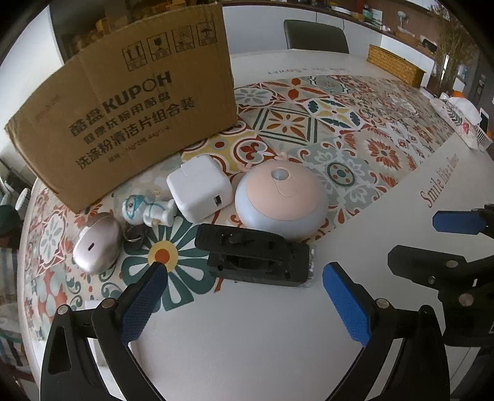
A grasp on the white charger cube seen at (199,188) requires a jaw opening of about 4.3 cm.
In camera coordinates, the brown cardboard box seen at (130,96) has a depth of 11.9 cm.
